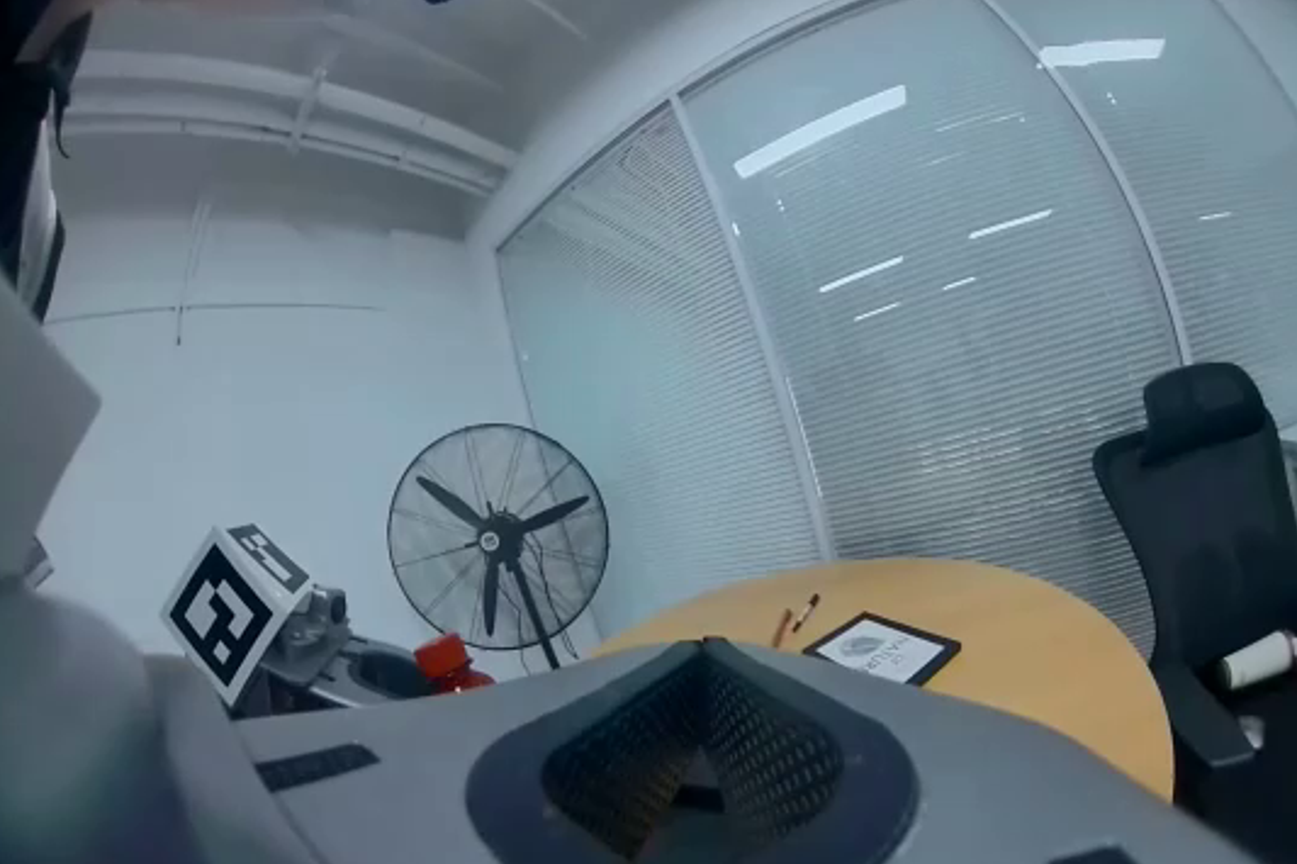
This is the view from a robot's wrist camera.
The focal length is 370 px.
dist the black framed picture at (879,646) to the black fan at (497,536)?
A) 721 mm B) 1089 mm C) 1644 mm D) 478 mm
B)
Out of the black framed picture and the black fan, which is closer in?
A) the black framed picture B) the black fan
A)
